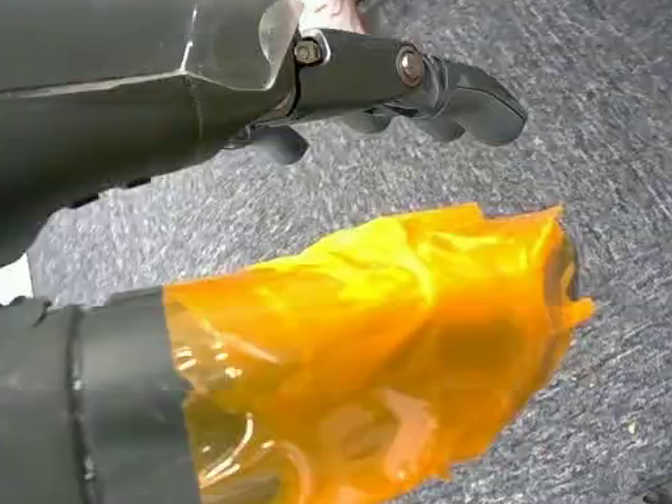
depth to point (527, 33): 67.1 cm
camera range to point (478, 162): 69.0 cm
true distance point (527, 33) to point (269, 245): 48.2 cm
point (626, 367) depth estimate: 54.8 cm
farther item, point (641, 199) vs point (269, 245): point (269, 245)
